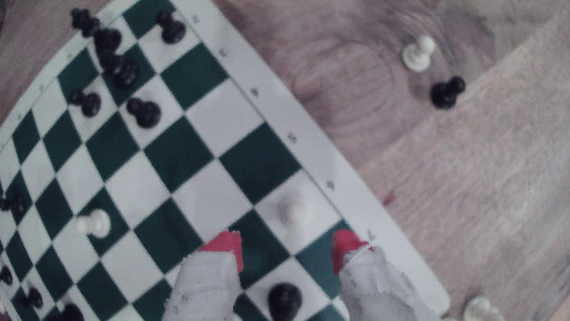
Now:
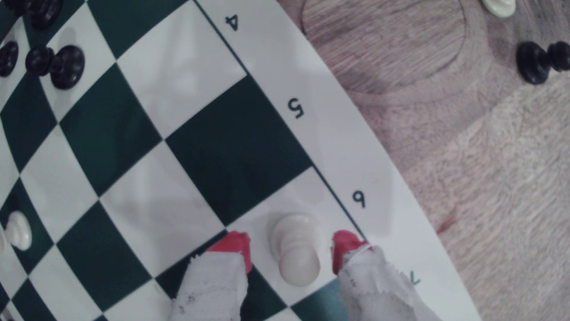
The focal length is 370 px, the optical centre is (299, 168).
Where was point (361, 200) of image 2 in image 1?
[332, 186]
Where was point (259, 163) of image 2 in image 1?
[273, 168]
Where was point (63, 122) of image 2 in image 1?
[146, 149]
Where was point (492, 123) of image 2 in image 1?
[413, 137]
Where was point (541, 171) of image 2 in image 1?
[457, 164]
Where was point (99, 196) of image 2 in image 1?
[171, 193]
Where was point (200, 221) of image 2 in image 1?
[238, 203]
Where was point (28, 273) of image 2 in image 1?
[100, 256]
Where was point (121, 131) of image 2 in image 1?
[189, 153]
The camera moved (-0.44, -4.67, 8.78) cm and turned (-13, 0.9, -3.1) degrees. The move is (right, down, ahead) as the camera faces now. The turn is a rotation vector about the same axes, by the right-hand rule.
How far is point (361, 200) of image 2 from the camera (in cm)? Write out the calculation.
Match in image 1: (332, 186)
Lens distortion: small
Without the rotation = (332, 186) rotated by (13, -0.9, 3.1) degrees = (328, 103)
Shift in y = 103 - 200 = -97 px
Pixels from centre = 103 - 168 = -65 px
Depth = (focal length * move down - pixels from centre * move ahead) / shift = (370 * (-4.67) - (-65) * 8.78) / (-97) = (-1727.9 - (-570.7)) / (-97) = -1157.2 / (-97) = 11.9 cm
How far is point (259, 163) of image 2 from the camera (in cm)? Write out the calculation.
Match in image 1: (273, 168)
Lens distortion: small
Without the rotation = (273, 168) rotated by (13, -0.9, 3.1) degrees = (269, 81)
Shift in y = 81 - 163 = -82 px
Pixels from centre = 81 - 168 = -87 px
Depth = (focal length * move down - pixels from centre * move ahead) / shift = (370 * (-4.67) - (-87) * 8.78) / (-82) = (-1727.9 - (-763.86)) / (-82) = -964.04 / (-82) = 11.8 cm
